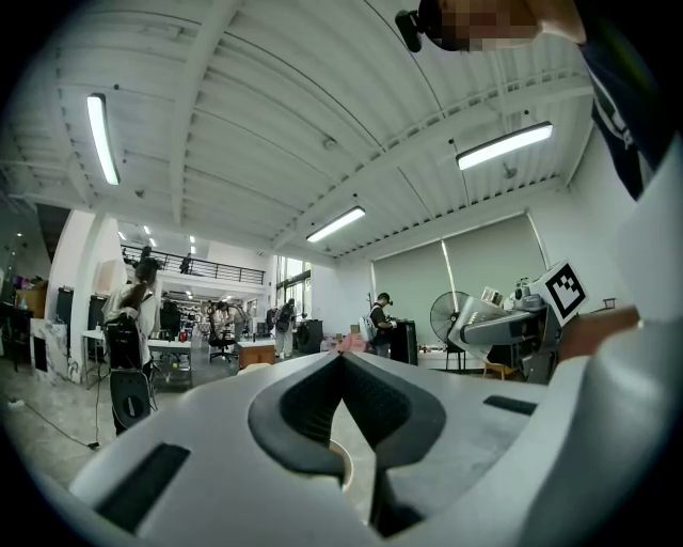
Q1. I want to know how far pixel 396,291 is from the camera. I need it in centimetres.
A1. ~369.8 centimetres

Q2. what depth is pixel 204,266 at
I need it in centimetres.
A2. ~456.9 centimetres

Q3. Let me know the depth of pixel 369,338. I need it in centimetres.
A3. ~264.3 centimetres

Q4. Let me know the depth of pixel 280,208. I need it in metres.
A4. ~2.432 metres

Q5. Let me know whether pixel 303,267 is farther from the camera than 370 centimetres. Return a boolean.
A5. true

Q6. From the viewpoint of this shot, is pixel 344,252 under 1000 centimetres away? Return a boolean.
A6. true

